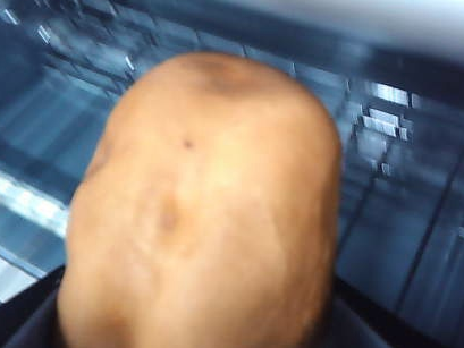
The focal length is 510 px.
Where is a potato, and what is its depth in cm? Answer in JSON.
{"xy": [195, 289], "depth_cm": 8.4}
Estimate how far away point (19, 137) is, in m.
0.26
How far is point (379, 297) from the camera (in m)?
0.22
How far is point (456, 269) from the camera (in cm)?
21.1
